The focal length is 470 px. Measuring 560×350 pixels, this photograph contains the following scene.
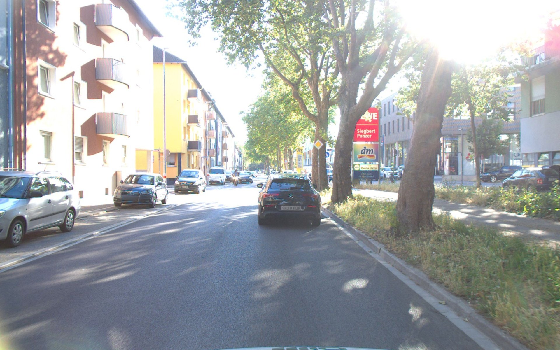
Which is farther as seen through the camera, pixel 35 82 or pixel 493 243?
pixel 35 82

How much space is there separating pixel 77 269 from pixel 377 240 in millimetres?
5622

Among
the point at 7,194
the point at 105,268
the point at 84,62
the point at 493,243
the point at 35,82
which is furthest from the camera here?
the point at 84,62

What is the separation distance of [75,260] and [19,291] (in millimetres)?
2371

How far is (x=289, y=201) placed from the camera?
40.2ft

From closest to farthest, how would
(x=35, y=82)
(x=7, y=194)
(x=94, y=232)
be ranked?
(x=7, y=194)
(x=94, y=232)
(x=35, y=82)

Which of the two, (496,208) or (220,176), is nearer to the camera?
(496,208)

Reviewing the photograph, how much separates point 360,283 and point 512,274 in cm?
195

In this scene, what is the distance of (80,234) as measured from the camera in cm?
1188

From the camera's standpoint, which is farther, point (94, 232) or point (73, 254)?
point (94, 232)

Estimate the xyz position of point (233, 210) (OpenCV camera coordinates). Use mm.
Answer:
(-1948, 1404, 18098)

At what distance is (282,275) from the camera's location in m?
6.91

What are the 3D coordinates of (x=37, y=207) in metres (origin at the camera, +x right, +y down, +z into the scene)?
(-5.59, 0.76, 10.64)

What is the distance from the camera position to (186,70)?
53338 millimetres

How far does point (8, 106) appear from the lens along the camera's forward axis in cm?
1677

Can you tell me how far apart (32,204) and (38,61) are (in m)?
10.8

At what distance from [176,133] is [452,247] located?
4520 centimetres

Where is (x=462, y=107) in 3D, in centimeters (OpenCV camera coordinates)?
(1413, -493, 3741)

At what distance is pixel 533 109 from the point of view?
122ft

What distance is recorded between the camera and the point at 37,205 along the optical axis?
1069cm

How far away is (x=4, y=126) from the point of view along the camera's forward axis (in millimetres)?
16536

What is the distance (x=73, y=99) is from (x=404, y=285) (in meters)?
20.0

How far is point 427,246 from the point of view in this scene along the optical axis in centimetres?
761
